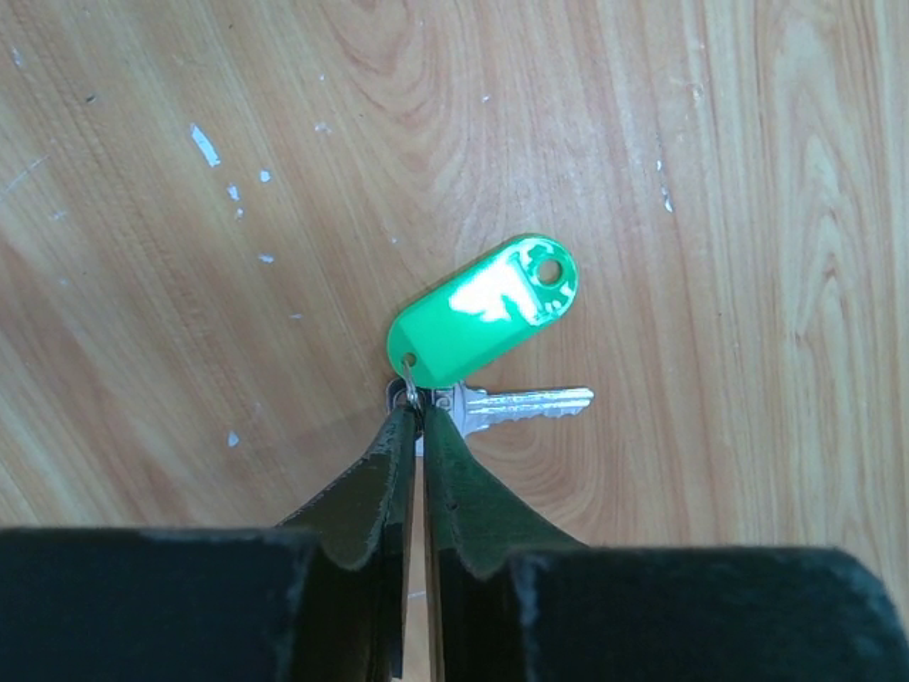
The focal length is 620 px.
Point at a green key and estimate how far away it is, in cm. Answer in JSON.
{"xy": [509, 297], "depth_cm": 14.3}
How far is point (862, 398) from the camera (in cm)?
17.0
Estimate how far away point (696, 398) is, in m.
0.164
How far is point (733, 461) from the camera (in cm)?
17.3
